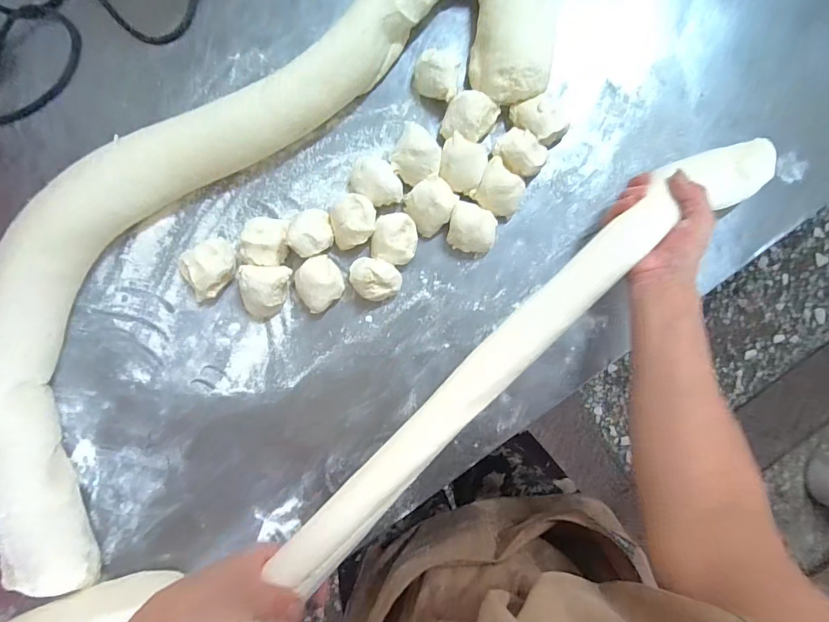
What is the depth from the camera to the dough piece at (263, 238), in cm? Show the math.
Opposite edges: (238, 248), (288, 248)
True size across the line of sight ≈ 5.3 cm
Apparent size = 288 - 238 = 50 px
Focal length ≈ 430 px
Depth = focal length * true size / apparent size = 430 * 5.3 / 50 = 45.6 cm
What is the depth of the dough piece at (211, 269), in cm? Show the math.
Opposite edges: (183, 278), (234, 246)
True size across the line of sight ≈ 6.5 cm
Apparent size = sqrt((234 - 183)^2 + (278 - 246)^2) = 60 px
Depth = focal length * true size / apparent size = 430 * 6.5 / 60 = 46.6 cm
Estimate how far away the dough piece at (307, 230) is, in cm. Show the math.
Opposite edges: (309, 209), (309, 257)
True size across the line of sight ≈ 5.2 cm
Apparent size = 257 - 209 = 48 px
Depth = focal length * true size / apparent size = 430 * 5.2 / 48 = 46.6 cm
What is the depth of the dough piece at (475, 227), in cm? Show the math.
Opposite edges: (476, 204), (464, 253)
True size across the line of sight ≈ 5.4 cm
Apparent size = sqrt((476 - 464)^2 + (253 - 204)^2) = 50 px
Depth = focal length * true size / apparent size = 430 * 5.4 / 50 = 46.4 cm
